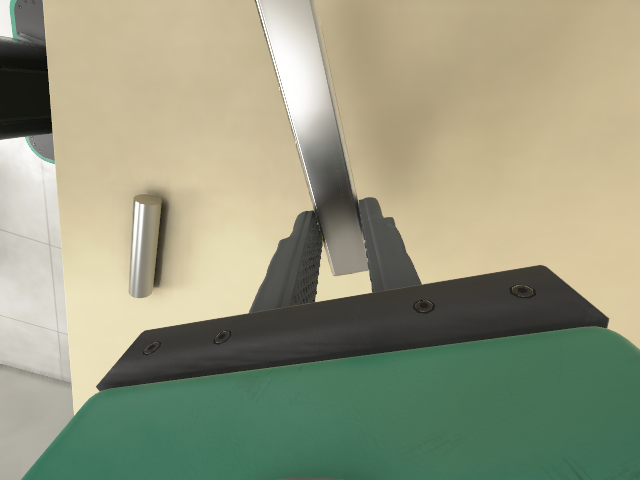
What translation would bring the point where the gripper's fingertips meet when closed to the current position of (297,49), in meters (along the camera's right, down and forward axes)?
(-0.024, -0.082, -0.043)

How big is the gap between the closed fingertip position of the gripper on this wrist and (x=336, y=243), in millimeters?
14

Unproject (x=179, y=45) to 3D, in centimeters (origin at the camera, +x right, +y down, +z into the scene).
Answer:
(-11.4, -15.7, 23.5)

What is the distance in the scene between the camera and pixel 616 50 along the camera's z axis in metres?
0.22

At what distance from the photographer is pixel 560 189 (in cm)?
26.6

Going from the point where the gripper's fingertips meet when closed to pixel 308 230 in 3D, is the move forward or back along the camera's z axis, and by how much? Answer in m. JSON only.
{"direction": "back", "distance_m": 0.030}

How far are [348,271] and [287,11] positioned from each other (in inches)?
5.75

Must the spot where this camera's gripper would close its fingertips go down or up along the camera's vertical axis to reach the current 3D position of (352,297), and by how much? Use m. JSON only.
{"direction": "down", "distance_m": 0.026}

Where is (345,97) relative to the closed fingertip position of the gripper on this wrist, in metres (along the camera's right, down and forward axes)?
(0.009, -0.108, 0.059)

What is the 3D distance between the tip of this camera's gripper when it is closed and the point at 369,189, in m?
0.10

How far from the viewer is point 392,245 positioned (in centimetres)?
11.6

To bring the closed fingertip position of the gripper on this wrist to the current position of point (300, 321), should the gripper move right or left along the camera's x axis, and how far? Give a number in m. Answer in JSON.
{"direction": "left", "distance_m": 0.018}

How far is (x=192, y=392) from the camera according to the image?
60 mm

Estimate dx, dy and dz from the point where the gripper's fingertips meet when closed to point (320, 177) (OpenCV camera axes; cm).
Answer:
(-1.2, -2.5, -1.6)

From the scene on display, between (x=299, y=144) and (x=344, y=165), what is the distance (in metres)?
0.03

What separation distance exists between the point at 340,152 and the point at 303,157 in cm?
2.1

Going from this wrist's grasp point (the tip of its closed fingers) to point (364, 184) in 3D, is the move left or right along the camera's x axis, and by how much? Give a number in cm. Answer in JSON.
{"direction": "right", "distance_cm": 3.0}

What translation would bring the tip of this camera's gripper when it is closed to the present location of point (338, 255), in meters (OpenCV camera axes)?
(0.000, 0.022, 0.007)

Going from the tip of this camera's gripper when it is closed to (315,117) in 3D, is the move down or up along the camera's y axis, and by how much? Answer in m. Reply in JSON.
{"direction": "up", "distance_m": 0.054}

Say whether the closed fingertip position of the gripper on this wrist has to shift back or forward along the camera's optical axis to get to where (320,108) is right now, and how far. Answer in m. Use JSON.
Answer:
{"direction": "back", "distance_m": 0.032}
